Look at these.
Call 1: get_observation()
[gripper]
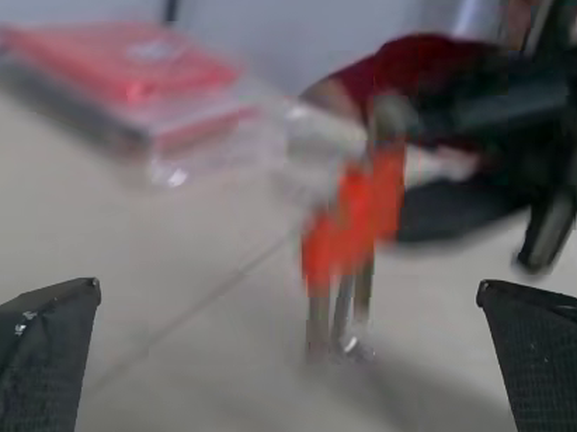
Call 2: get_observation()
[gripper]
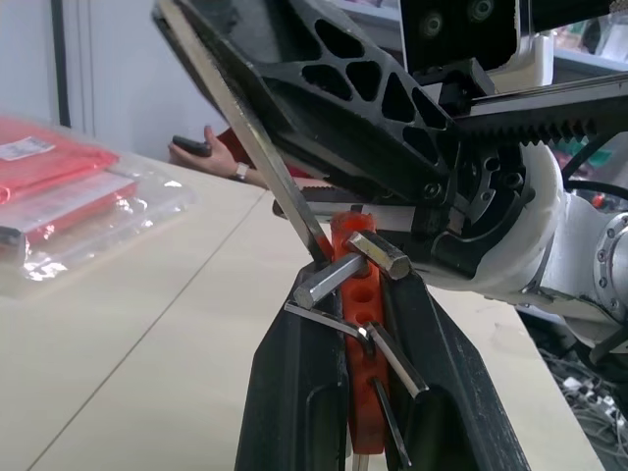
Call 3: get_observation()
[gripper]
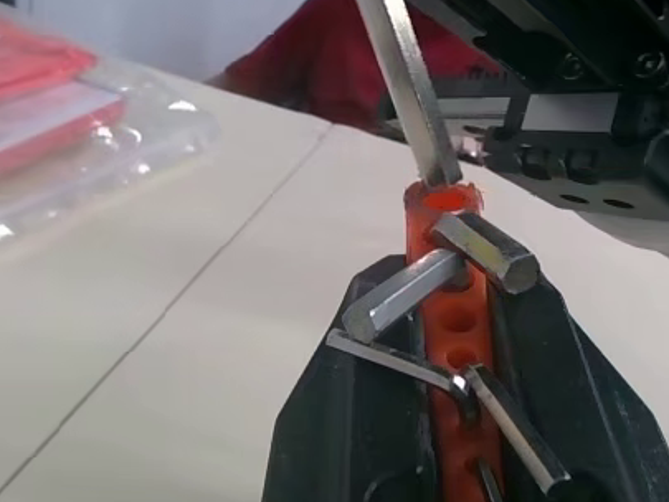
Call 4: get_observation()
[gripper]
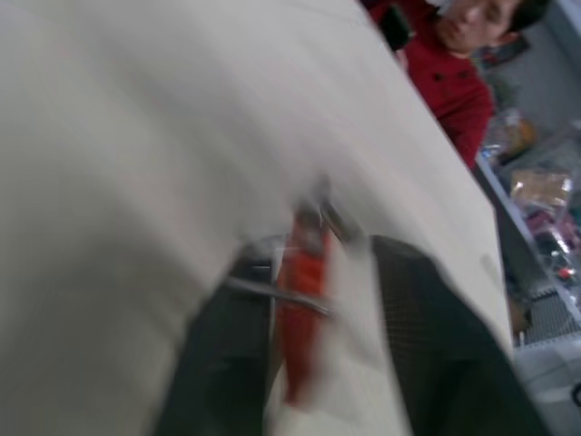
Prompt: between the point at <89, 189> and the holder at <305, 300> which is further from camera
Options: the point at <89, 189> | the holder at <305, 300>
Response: the point at <89, 189>

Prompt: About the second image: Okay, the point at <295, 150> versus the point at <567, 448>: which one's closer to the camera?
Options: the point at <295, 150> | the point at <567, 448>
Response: the point at <295, 150>

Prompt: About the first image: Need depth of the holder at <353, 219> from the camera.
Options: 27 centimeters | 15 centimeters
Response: 15 centimeters

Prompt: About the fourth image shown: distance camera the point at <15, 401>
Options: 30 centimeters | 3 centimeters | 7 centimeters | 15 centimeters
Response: 7 centimeters

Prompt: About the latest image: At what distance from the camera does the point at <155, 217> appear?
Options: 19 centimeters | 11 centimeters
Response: 11 centimeters

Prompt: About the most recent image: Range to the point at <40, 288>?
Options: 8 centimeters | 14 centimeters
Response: 8 centimeters

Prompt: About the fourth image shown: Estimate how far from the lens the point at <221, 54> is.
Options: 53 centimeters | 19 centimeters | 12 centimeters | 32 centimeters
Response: 19 centimeters

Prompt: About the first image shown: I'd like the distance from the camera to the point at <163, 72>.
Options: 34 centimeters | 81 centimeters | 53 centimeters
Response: 53 centimeters

